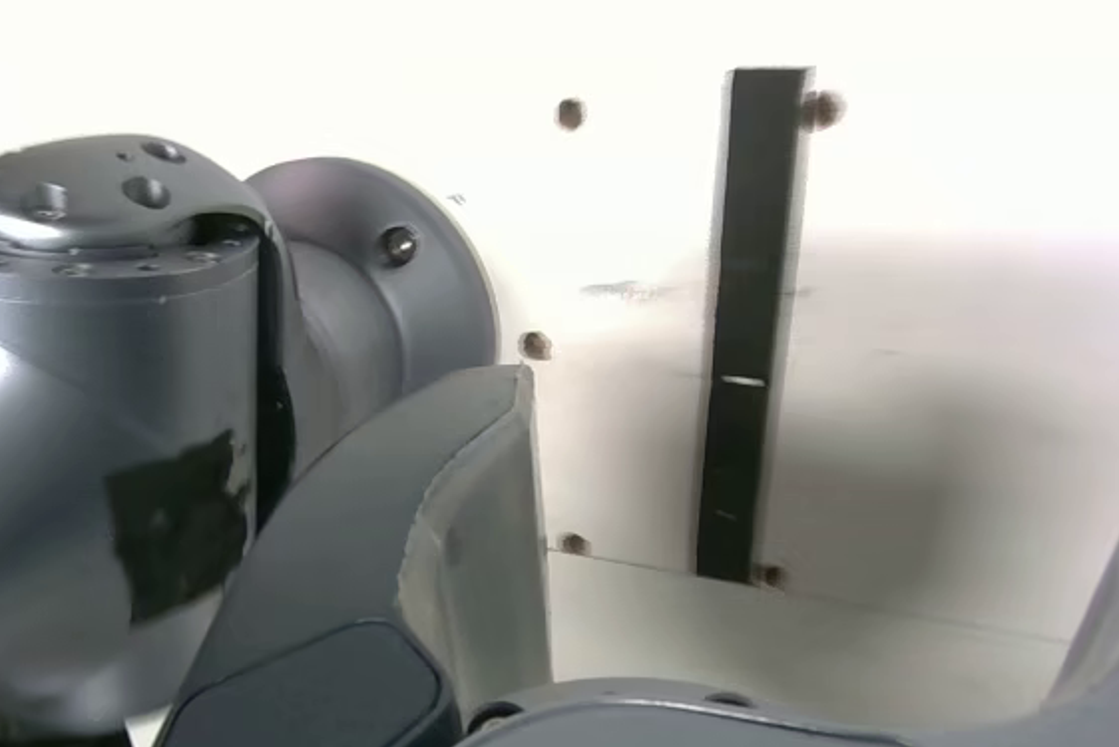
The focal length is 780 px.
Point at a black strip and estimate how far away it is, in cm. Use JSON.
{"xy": [765, 136], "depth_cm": 19.5}
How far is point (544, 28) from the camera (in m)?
0.20
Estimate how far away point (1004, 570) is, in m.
0.22
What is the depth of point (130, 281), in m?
0.13
